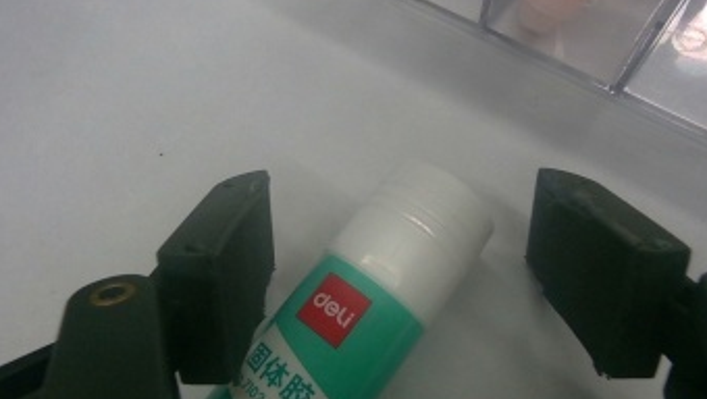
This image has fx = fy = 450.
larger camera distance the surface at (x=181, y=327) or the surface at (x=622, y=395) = The surface at (x=622, y=395)
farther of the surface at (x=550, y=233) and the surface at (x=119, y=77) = The surface at (x=119, y=77)
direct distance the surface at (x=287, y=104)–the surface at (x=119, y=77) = 2.1 inches
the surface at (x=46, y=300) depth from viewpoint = 4.3 inches
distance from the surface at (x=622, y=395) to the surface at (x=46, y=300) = 5.1 inches
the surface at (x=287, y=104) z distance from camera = 5.0 inches
